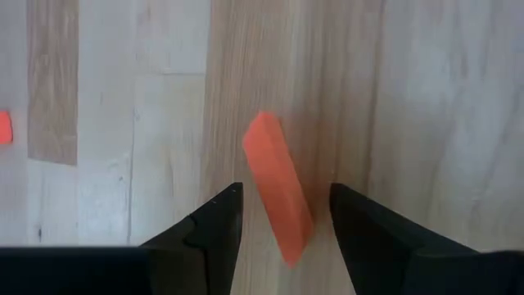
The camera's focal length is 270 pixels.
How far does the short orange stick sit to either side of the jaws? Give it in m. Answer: From here, 0.004 m left.
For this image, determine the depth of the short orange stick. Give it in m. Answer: Roughly 0.105 m.
